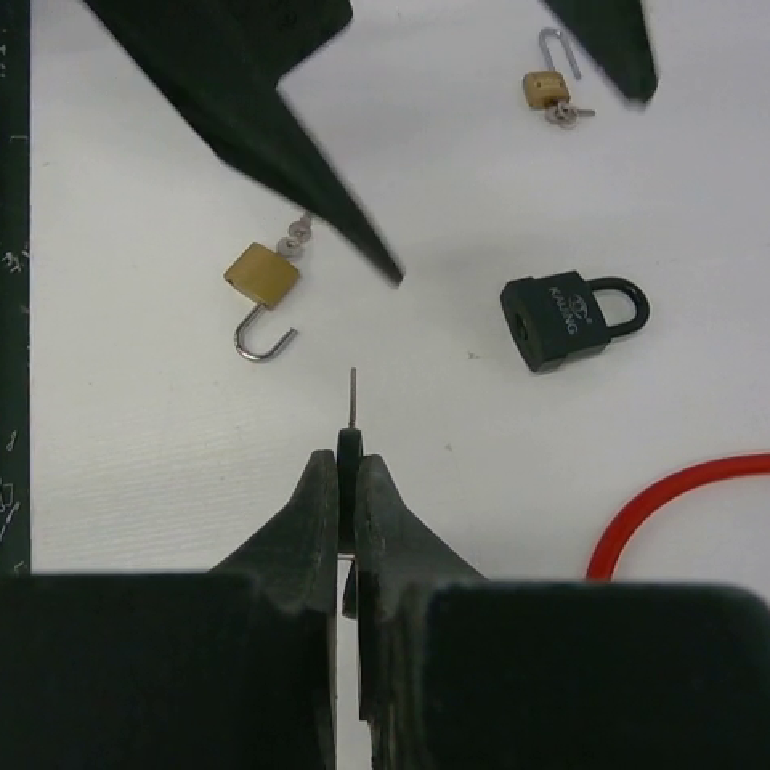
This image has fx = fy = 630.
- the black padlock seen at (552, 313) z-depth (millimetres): 370
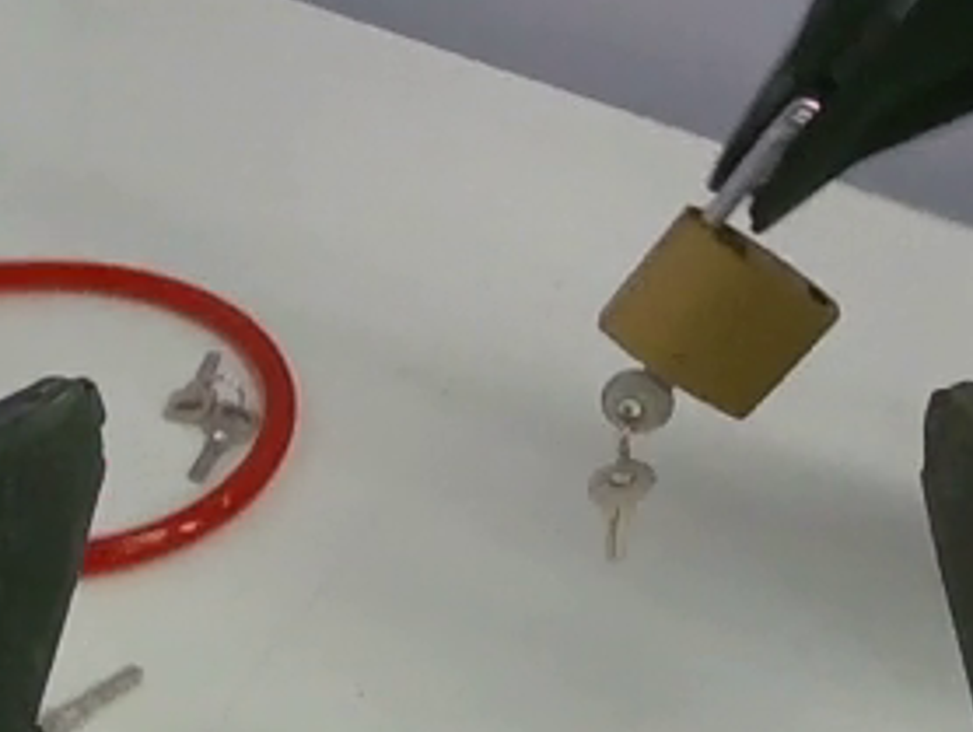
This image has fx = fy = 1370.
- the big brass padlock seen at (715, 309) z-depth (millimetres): 263
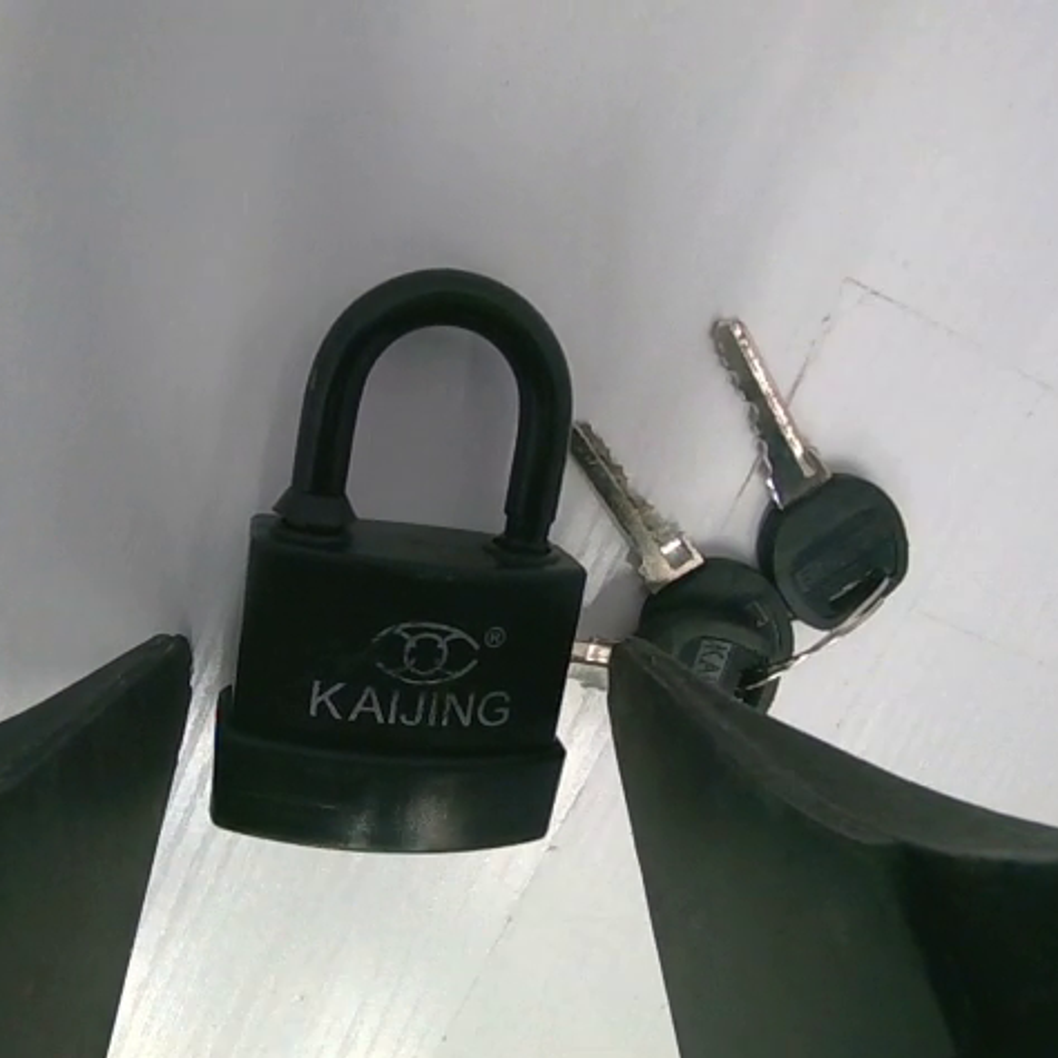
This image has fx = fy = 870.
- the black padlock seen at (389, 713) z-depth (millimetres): 130
